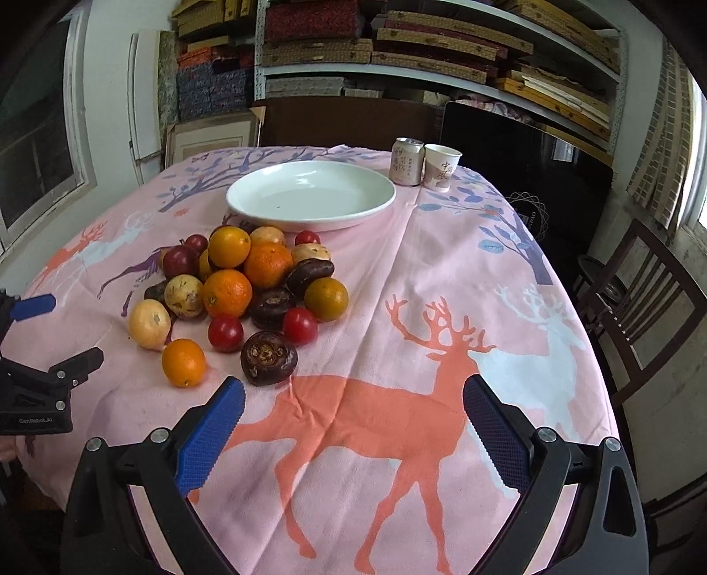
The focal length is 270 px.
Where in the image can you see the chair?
[636, 300]

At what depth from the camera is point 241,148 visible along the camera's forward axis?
670 mm

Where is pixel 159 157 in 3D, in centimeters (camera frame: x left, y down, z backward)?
(119.4, -88.1, -117.0)

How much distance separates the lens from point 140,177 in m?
1.086

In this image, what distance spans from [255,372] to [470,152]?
1.229 meters

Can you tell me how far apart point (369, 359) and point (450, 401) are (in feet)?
0.235

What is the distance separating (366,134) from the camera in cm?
110.5

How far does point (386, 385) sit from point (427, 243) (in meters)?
0.203

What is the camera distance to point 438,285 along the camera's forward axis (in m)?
0.277

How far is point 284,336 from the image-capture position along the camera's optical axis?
0.651ft

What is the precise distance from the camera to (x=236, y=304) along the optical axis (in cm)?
21.3

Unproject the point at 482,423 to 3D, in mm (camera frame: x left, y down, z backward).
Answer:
(-49, 47, -90)

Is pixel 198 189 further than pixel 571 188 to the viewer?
No

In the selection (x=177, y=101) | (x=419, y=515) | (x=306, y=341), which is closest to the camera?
(x=419, y=515)

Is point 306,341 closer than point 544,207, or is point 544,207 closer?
point 306,341

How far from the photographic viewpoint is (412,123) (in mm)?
1041

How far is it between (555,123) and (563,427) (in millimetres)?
1523

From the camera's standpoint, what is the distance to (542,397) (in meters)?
0.181
